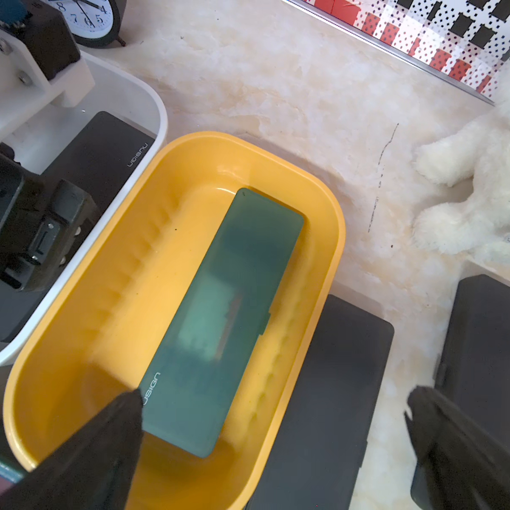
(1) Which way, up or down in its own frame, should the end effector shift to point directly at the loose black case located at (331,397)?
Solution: down
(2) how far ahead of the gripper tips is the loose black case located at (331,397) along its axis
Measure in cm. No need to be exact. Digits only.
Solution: 9
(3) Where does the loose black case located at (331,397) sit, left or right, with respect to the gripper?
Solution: right
